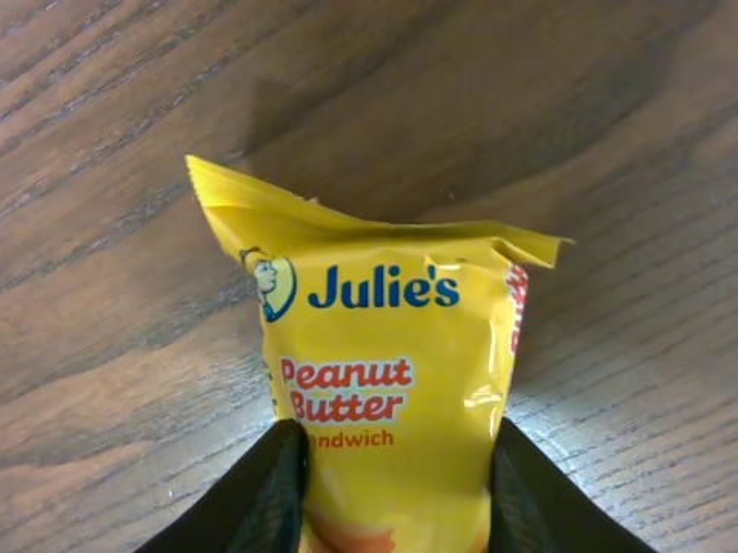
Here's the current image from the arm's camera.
[request] closer one? the spot at pixel (588,291) / the spot at pixel (0,380)
Tell me briefly.
[reply] The spot at pixel (588,291) is closer.
[request] Is the spot at pixel (415,521) out past 20 cm from the camera? Yes or no?
[reply] no
[request] The spot at pixel (243,324): less than 9 cm from camera? Yes or no?
[reply] no
[request] Which has the larger distance to the camera, the spot at pixel (566,423) or the spot at pixel (466,260)? Tell me briefly.
[reply] My answer is the spot at pixel (566,423).
